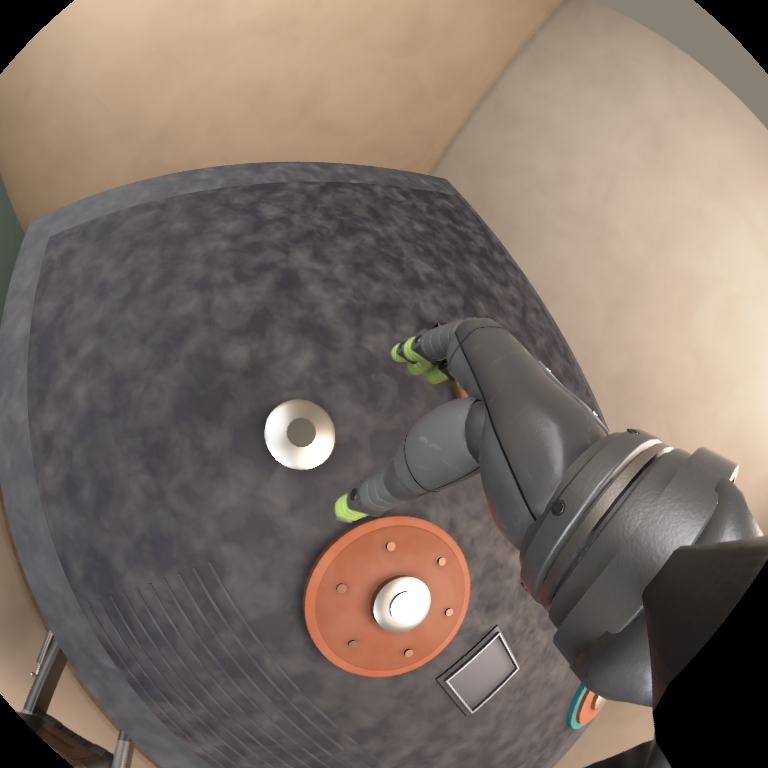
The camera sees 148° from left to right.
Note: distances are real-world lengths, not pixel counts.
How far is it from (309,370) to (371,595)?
1.015ft

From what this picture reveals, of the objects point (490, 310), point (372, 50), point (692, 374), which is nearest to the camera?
point (490, 310)

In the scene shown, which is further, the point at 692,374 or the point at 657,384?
the point at 657,384

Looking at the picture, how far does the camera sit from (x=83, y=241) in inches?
11.68

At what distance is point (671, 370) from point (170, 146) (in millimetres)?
3143

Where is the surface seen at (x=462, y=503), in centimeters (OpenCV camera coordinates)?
(12.1, 18.4, 42.1)

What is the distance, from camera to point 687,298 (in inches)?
38.86

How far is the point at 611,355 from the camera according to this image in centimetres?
151.9

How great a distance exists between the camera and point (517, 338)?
2.105 feet

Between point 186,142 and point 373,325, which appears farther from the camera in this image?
point 186,142

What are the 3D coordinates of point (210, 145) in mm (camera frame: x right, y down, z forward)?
(-989, -1359, 1099)

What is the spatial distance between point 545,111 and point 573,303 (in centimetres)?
137.5

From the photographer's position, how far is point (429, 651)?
290 mm

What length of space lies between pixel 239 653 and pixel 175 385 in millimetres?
347

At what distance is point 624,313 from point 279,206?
74.44 inches

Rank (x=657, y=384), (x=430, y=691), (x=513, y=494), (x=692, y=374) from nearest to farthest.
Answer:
(x=513, y=494) → (x=430, y=691) → (x=692, y=374) → (x=657, y=384)

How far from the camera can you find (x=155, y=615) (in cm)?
19.7

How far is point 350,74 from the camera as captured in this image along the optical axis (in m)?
1.034

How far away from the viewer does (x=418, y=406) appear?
45.5cm

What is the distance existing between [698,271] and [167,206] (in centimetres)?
220.7

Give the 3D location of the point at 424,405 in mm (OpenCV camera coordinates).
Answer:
(63, 34, 460)

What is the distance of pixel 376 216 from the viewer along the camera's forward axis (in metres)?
0.607

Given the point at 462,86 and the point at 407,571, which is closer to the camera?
the point at 407,571
